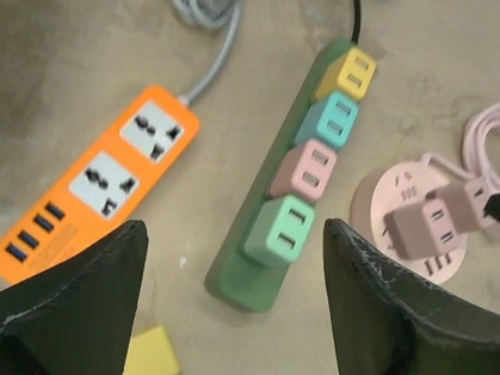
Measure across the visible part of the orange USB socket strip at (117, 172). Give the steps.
Real size: about 15.6 cm
Endpoints: (11, 282), (183, 104)
Apparent size = sqrt((183 - 11)^2 + (282 - 104)^2) = 248 px
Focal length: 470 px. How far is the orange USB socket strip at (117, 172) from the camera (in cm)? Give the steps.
Distance from the camera = focal length * real size / apparent size = 470 * 15.6 / 248 = 29.6 cm
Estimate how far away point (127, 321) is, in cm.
12.3
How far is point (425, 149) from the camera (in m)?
0.47
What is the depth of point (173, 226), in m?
0.34
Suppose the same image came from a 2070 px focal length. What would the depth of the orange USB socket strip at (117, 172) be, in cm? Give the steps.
Distance from the camera = focal length * real size / apparent size = 2070 * 15.6 / 248 = 130.2 cm
